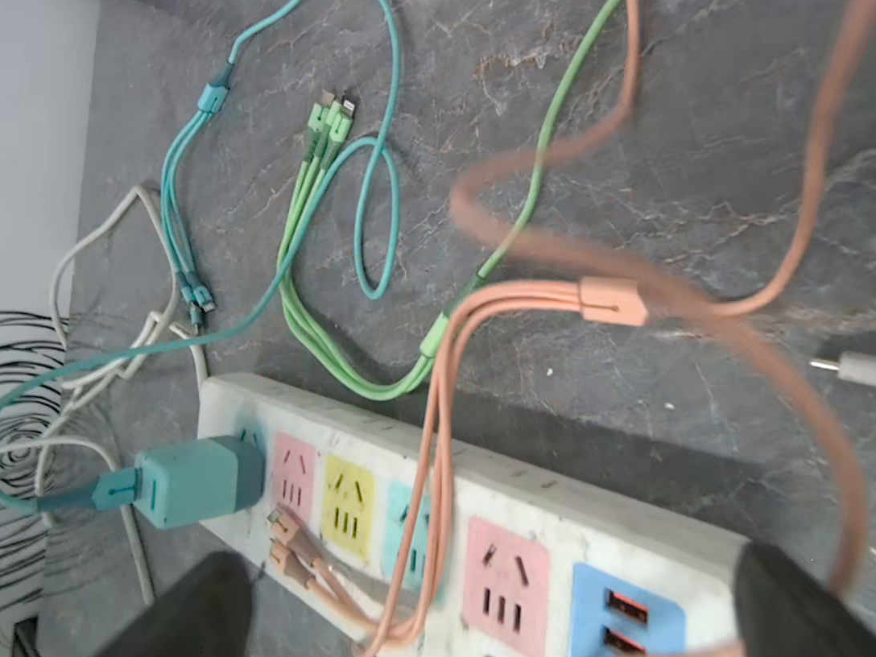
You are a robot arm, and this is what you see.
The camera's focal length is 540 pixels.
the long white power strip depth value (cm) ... 16.0
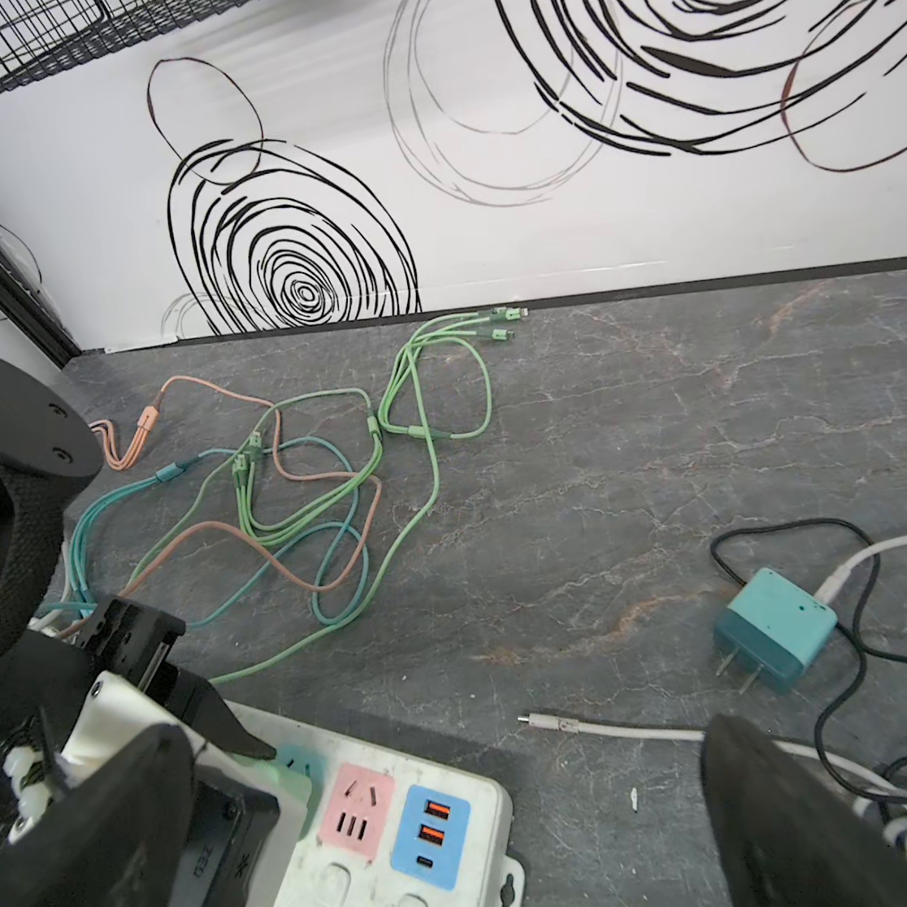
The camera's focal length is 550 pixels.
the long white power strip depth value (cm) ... 26.3
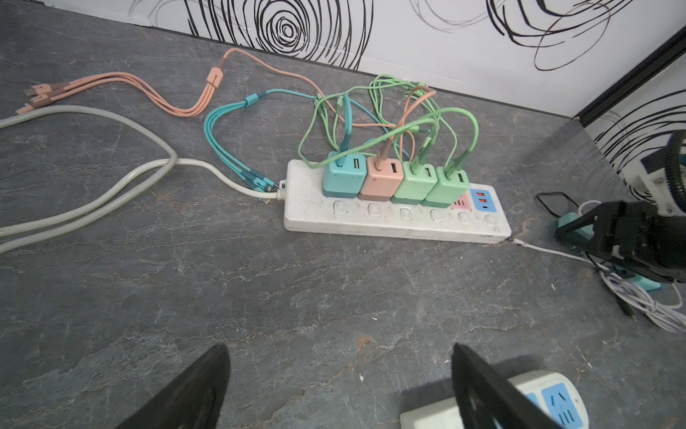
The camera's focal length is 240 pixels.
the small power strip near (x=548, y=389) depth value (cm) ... 23.7
